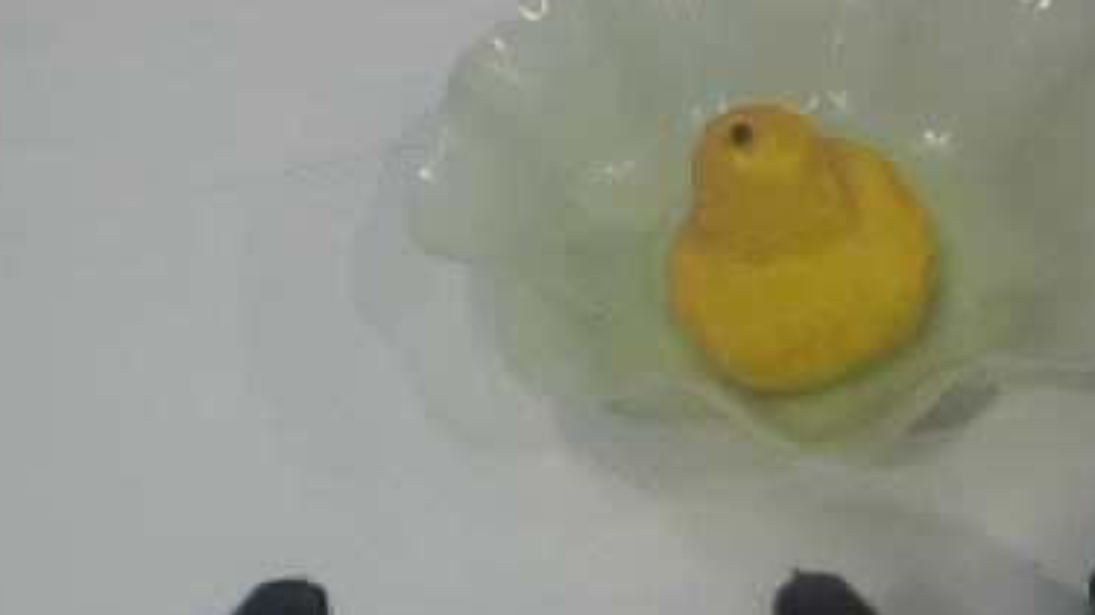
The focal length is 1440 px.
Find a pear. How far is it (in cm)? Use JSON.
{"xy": [797, 259], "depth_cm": 37.6}
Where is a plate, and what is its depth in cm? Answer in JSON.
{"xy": [548, 174], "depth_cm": 46.4}
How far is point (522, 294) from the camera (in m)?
0.41
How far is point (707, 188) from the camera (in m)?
0.37
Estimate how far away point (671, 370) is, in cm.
42.3
